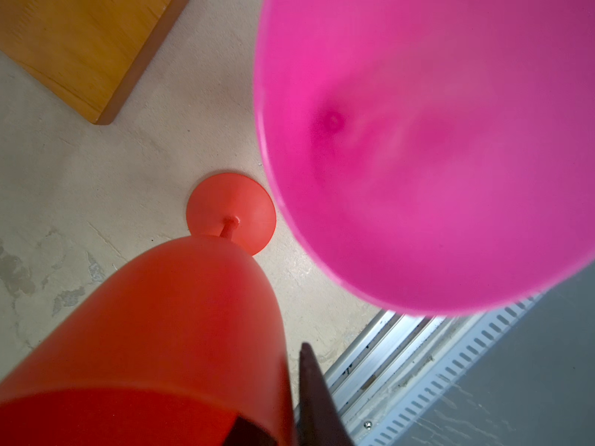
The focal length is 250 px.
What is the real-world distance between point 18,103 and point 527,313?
0.494 meters

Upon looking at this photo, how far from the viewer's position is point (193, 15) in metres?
0.168

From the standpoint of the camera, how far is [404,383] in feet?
0.956

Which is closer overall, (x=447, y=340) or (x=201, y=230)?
(x=201, y=230)

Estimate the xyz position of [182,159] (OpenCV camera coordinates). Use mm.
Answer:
(-93, -48, 197)

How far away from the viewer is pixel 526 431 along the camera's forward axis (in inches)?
12.96

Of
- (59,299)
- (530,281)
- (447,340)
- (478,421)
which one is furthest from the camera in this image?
(478,421)

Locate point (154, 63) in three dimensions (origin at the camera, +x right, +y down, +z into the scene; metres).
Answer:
(-0.104, -0.109, 0.174)

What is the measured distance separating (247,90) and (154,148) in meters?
0.085

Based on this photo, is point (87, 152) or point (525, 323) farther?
point (525, 323)

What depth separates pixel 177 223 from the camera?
0.212m

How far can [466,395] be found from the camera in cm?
30.5

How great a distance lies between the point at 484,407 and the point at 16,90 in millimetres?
539

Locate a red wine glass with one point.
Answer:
(176, 328)

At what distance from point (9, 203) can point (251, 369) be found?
0.267m

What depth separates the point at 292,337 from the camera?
260 millimetres

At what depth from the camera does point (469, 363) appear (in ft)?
0.954

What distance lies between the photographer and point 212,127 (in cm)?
19.2
